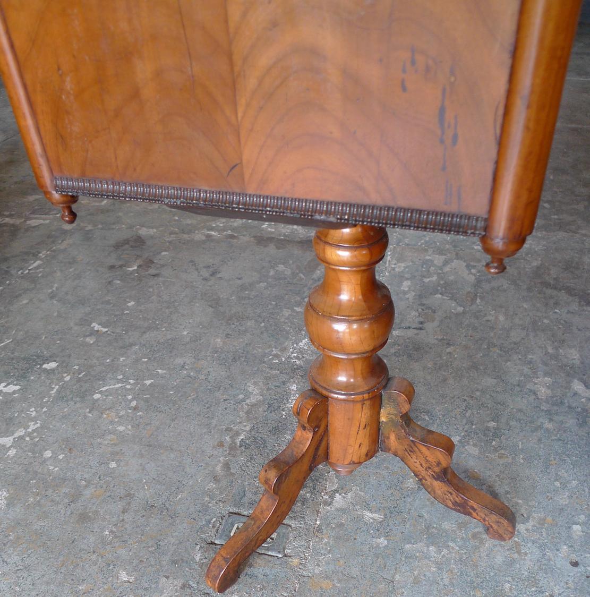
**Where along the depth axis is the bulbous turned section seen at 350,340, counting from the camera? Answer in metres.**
1.36

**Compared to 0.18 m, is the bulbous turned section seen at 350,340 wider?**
no

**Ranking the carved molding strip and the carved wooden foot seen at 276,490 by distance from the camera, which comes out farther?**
carved wooden foot

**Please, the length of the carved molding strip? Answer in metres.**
0.52

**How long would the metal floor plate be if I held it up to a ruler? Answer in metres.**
0.11

